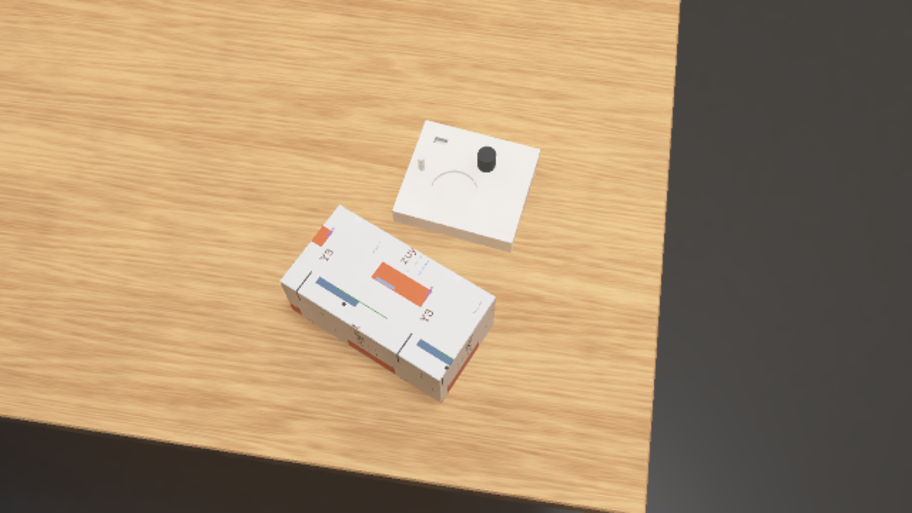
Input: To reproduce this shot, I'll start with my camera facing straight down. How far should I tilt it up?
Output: 24°.
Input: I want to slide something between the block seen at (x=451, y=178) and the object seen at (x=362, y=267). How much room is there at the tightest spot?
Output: 4cm.
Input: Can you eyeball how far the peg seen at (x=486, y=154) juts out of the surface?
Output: 2cm.
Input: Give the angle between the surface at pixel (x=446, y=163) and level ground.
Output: 1°.
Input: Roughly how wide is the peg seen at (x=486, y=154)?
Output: 2cm.
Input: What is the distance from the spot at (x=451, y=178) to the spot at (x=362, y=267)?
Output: 17cm.
